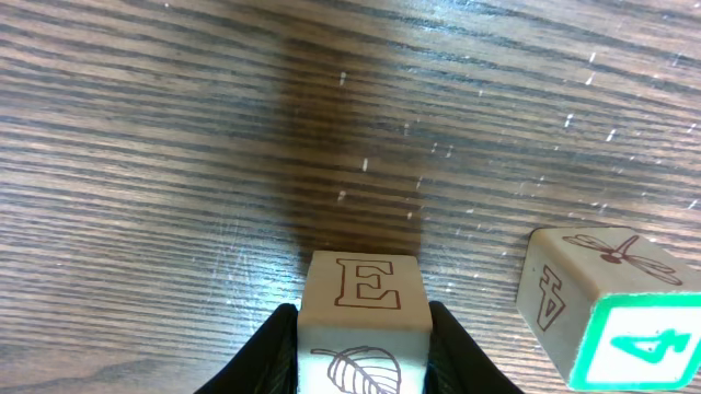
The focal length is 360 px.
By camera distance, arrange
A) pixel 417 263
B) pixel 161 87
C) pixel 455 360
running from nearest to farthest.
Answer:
pixel 455 360, pixel 161 87, pixel 417 263

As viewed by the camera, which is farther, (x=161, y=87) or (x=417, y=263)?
(x=417, y=263)

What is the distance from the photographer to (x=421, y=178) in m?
0.10

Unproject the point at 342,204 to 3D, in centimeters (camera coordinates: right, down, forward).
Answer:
(-0.3, 0.2, 10.0)

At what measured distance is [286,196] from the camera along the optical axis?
99mm

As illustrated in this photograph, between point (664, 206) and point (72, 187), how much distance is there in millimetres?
166

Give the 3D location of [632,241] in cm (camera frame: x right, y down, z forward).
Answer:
(7.6, 1.2, 9.6)

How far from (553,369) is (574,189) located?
69mm

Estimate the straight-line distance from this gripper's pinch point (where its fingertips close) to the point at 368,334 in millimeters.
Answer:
17

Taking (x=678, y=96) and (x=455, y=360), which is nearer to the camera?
(x=455, y=360)

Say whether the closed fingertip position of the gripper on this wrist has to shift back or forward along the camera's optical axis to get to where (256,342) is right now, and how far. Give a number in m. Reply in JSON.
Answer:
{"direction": "back", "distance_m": 0.024}

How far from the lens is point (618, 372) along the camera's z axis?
0.08m

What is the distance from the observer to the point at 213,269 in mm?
107

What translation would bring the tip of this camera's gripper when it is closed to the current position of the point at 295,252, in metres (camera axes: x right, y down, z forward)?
(-0.016, -0.018, 0.010)

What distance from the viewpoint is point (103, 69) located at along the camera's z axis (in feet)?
0.28

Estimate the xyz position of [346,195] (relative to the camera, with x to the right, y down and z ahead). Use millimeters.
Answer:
(-2, -1, 99)

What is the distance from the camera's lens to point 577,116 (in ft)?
0.30

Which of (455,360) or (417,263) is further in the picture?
(417,263)

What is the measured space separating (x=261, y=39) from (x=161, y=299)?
0.276ft

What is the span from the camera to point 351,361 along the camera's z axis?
81mm

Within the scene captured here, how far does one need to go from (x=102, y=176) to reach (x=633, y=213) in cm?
15.0

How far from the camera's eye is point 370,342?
0.263 ft

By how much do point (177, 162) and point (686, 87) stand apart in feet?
0.43

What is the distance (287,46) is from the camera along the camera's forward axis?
0.275ft

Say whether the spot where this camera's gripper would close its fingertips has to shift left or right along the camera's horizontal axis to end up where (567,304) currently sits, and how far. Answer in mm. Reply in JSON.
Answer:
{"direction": "right", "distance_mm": 54}

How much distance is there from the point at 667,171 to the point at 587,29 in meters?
0.05

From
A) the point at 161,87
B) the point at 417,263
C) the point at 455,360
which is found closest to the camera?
the point at 455,360
